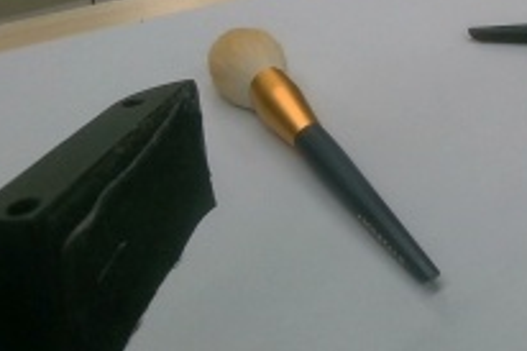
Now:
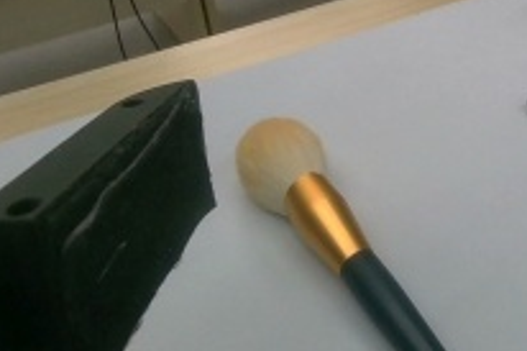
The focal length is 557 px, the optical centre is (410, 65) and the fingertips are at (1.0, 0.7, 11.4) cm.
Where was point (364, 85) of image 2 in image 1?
[325, 17]
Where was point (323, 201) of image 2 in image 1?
[281, 88]
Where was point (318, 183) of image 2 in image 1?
[277, 75]
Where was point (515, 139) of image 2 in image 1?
[457, 61]
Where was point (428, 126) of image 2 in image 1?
[380, 48]
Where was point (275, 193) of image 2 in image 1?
[240, 84]
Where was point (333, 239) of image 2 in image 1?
[288, 116]
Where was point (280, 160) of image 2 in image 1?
[245, 56]
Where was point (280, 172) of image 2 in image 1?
[244, 67]
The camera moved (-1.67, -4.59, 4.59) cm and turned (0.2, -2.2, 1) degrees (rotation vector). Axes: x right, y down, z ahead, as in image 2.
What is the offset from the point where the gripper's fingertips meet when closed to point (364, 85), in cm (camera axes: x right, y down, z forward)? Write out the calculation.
In image 1: (325, 17)
Lens distortion: small
With the camera's turn undone = (325, 17) rotated by (-0.2, 2.2, -1) degrees = (346, 20)
Shift in y = 20 - 85 = -65 px
Pixels from centre = 20 - 65 = -45 px
Depth = (focal length * move down - pixels from centre * move ahead) / shift = (557 * (-4.59) - (-45) * 4.59) / (-65) = (-2556.63 - (-206.55)) / (-65) = -2350.08 / (-65) = 36.2 cm
Right of the camera = (x - centre x) * depth / focal length = (364 - 410) * 36.2 / 557 = -3.0 cm
Down from the camera = (y - centre y) * depth / focal length = (85 - 65) * 36.2 / 557 = 1.3 cm
Offset = (right, down, depth) - fingertips = (-3.0, 1.3, 36.2) - (1.0, 0.7, 11.4) = (-4.0, 0.6, 24.8) cm
Would closing now pinch that exact spot? no
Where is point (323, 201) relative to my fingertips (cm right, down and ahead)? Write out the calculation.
In image 1: (281, 88)
Lens distortion: small
With the camera's turn undone = (281, 88) rotated by (-0.2, 2.2, -1) degrees = (304, 92)
Shift in y = 92 - 201 = -109 px
Pixels from centre = 92 - 65 = 27 px
Depth = (focal length * move down - pixels from centre * move ahead) / shift = (557 * (-4.59) - 27 * 4.59) / (-109) = (-2556.63 - 123.93) / (-109) = -2680.56 / (-109) = 24.6 cm
Right of the camera = (x - centre x) * depth / focal length = (323 - 410) * 24.6 / 557 = -3.8 cm
Down from the camera = (y - centre y) * depth / focal length = (201 - 65) * 24.6 / 557 = 6.0 cm
Offset = (right, down, depth) - fingertips = (-3.8, 6.0, 24.6) - (1.0, 0.7, 11.4) = (-4.8, 5.3, 13.2) cm
Would closing now pinch that exact spot? no
